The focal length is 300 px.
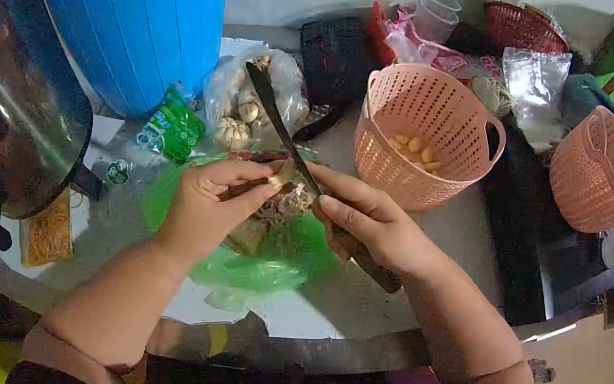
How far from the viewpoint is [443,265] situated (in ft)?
0.83

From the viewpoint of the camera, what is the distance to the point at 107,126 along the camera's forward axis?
0.39 meters

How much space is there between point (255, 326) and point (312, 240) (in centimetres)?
12.4

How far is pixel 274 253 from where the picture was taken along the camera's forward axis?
1.131 feet

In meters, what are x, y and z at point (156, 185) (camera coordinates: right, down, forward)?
(-0.195, -0.006, 0.353)

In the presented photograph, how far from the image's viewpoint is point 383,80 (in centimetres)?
37.4

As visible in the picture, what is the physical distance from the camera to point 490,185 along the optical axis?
39.7 centimetres

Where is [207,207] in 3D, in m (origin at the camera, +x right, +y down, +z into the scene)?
(-0.084, 0.014, 0.242)

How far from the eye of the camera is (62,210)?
1.010ft

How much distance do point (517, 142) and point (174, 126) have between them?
511 mm

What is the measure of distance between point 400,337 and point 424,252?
0.14 meters

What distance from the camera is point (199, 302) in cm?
32.3

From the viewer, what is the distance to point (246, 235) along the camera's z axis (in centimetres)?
32.9

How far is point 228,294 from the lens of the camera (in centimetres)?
32.8

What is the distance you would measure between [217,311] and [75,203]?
0.823 ft

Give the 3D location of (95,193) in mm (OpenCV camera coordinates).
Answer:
(-290, 7, 335)
